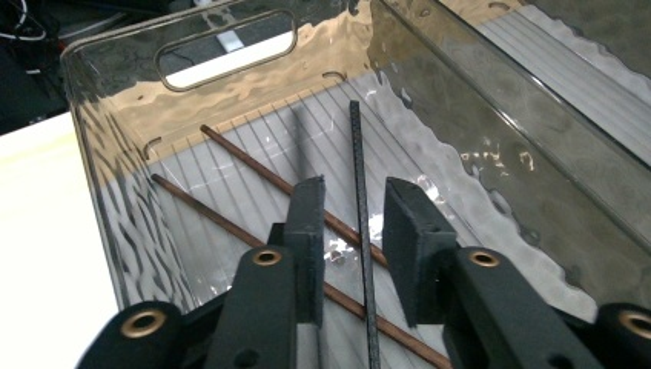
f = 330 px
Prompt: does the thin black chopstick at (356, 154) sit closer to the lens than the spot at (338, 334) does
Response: No

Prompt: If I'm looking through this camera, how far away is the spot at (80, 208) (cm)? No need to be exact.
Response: Roughly 20 cm from the viewpoint.

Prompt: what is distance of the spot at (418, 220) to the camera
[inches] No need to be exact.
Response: 3 in from the camera.

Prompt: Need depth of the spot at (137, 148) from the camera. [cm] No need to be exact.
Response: Roughly 21 cm.

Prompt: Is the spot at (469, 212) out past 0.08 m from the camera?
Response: Yes

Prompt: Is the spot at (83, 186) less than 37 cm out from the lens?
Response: Yes

